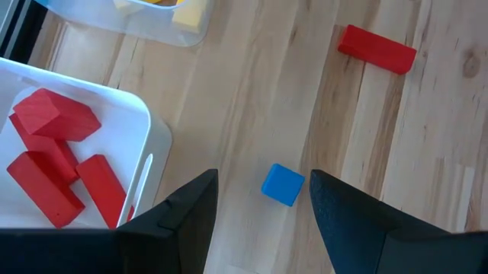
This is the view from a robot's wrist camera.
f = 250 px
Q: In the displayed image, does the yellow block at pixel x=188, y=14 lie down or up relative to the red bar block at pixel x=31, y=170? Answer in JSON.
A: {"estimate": "up"}
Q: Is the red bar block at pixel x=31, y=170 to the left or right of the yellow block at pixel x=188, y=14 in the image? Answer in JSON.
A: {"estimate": "left"}
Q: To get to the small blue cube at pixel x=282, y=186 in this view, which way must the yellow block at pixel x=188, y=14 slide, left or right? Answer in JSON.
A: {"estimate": "right"}
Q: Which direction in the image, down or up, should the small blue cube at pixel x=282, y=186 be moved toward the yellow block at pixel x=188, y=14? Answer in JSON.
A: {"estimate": "up"}
